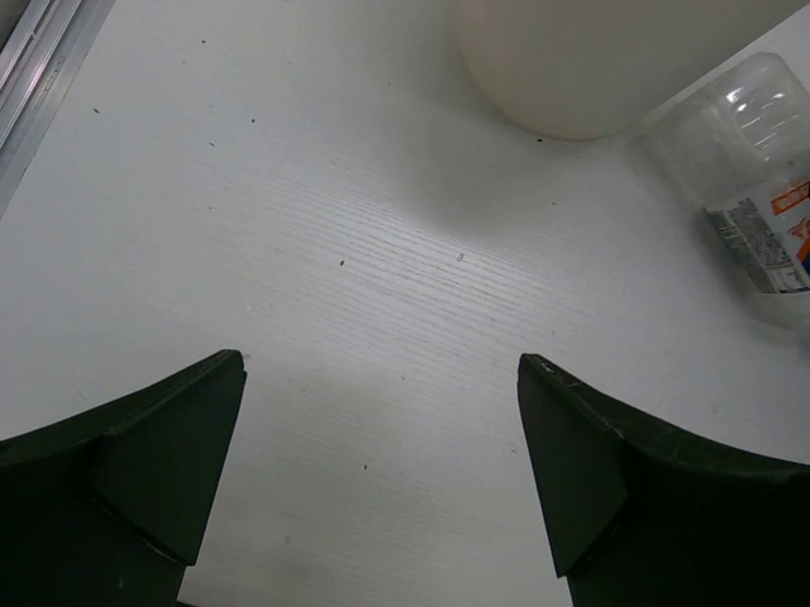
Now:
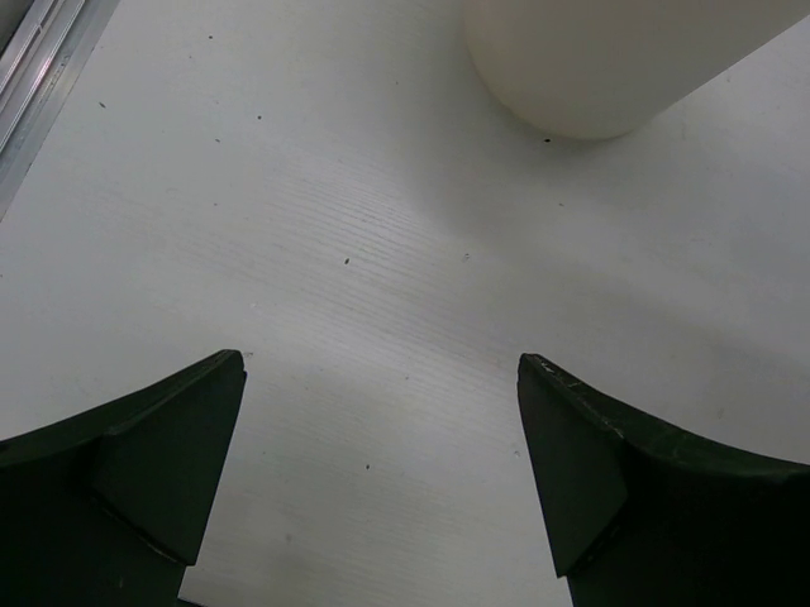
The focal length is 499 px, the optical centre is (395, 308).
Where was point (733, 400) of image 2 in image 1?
[727, 395]
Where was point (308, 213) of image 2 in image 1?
[302, 215]
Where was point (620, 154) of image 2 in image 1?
[612, 153]
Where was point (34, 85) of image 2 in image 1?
[28, 90]
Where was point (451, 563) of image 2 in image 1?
[449, 561]
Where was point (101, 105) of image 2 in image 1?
[95, 110]
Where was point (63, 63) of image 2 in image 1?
[57, 69]
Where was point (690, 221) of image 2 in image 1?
[682, 219]
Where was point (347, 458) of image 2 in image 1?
[344, 458]
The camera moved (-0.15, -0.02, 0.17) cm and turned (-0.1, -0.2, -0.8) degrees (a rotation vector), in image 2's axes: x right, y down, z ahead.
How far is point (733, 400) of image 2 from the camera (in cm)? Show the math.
Same point in image 1: (727, 395)
Lens distortion: small
With the camera's turn undone = (727, 395) rotated by (0.1, 0.2, 0.8) degrees = (728, 399)
Shift in x = 728 - 733 = -5 px, too small to triangulate
Estimated depth ≈ 32.6 cm
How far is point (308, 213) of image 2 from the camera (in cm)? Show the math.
Same point in image 1: (302, 215)
Lens distortion: small
With the camera's turn undone = (302, 215) rotated by (0.1, 0.2, 0.8) degrees = (305, 213)
Shift in x = 305 - 308 = -3 px, too small to triangulate
Estimated depth ≈ 30.1 cm
